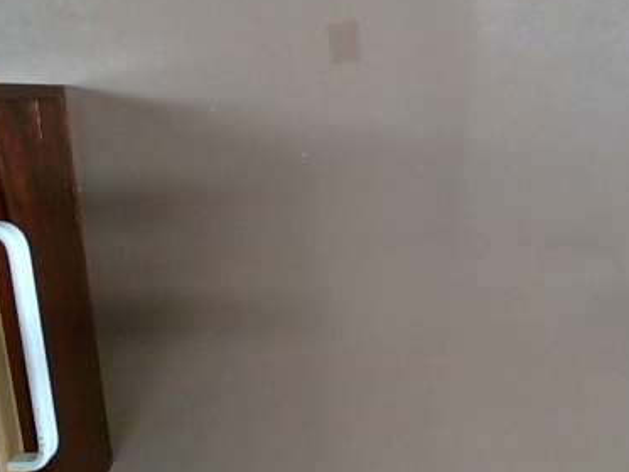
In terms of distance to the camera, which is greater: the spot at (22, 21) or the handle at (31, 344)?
The spot at (22, 21).

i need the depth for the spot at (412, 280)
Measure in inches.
Approx. 22 inches.

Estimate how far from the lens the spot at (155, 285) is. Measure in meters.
Approx. 0.57 meters.

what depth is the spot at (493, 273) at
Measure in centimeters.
Approx. 55 centimeters.

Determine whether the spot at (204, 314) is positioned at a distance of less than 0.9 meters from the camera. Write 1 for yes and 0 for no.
1

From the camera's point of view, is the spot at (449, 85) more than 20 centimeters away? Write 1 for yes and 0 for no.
1

